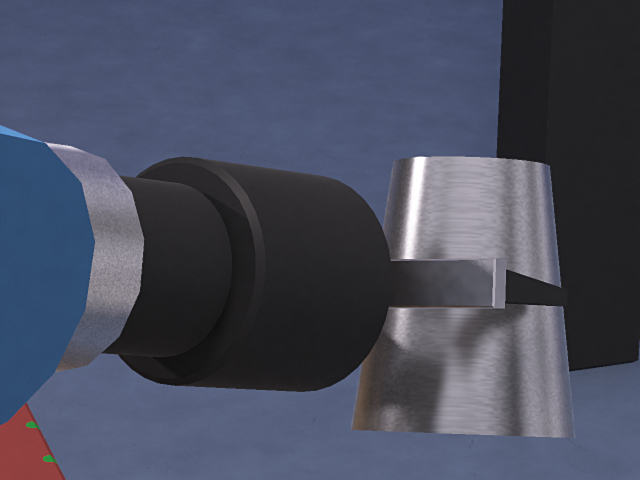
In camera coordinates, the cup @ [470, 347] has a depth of 0.85 m.
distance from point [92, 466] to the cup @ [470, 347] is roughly 1.58 m
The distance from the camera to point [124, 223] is 0.72 m.
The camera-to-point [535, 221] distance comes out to 0.87 m.
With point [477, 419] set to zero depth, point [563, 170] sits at 1.65 m.
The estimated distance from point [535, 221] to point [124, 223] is 0.19 m.
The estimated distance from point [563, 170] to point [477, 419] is 1.66 m.
